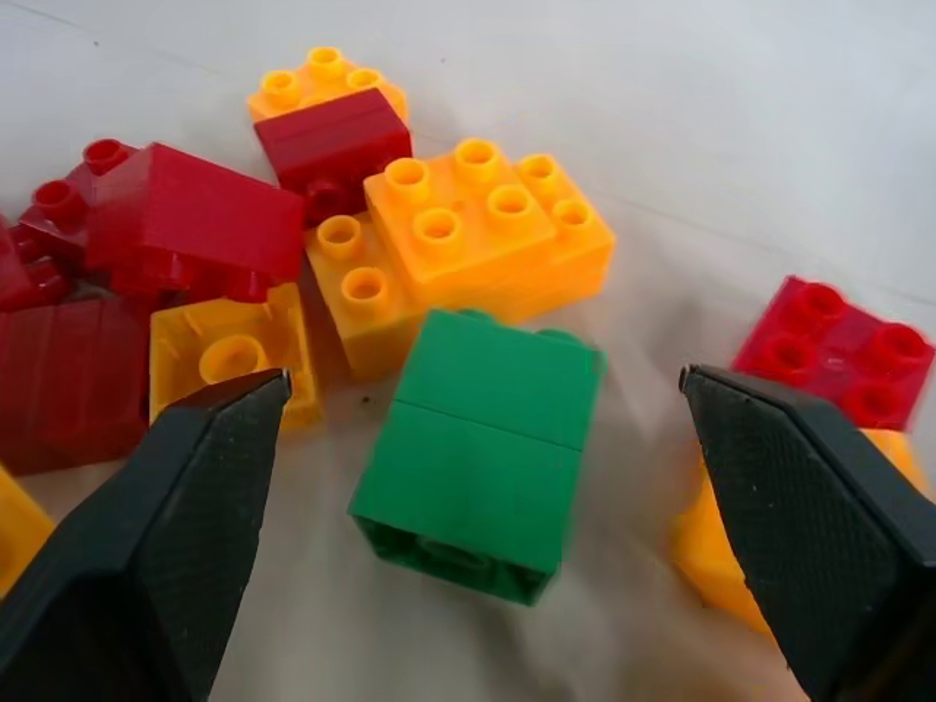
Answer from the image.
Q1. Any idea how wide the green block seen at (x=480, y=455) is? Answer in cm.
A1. The green block seen at (x=480, y=455): about 3.4 centimetres.

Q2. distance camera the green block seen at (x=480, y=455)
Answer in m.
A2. I'd say 0.097 metres.

